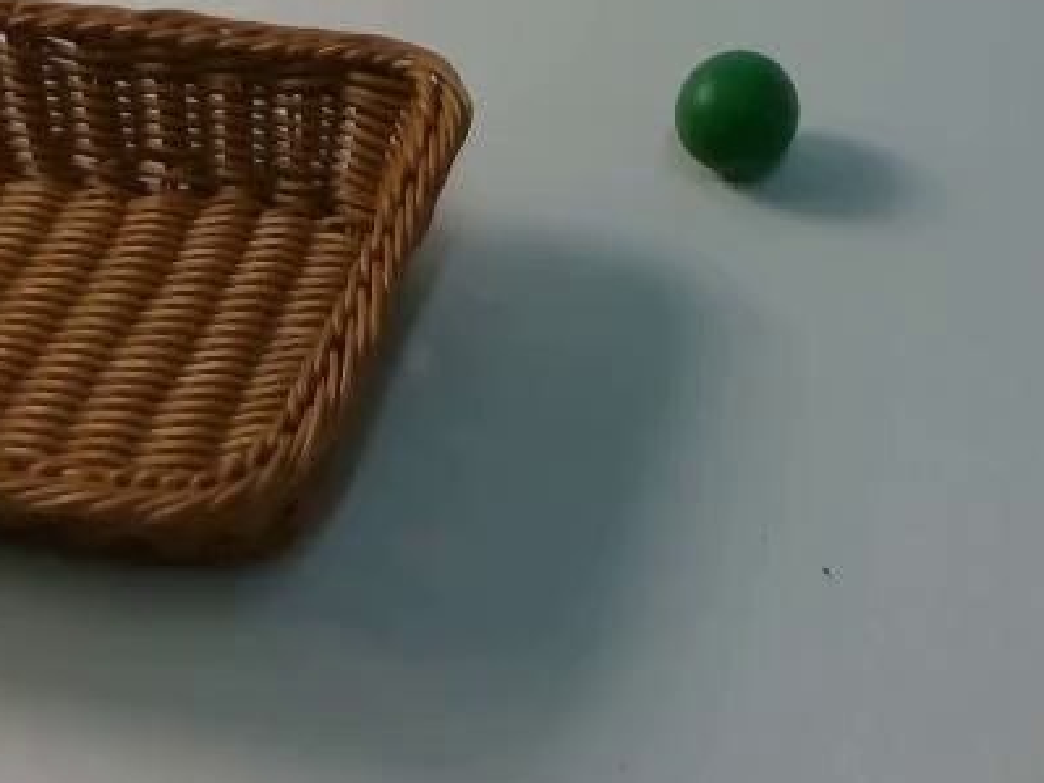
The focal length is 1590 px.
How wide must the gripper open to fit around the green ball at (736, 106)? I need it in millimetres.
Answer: 42 millimetres
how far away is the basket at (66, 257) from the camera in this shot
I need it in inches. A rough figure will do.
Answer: Maybe 21 inches.
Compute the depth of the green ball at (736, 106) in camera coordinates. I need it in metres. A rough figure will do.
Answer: Its depth is about 0.55 metres.
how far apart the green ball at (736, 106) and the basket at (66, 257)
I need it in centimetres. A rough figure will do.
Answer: ~23 centimetres
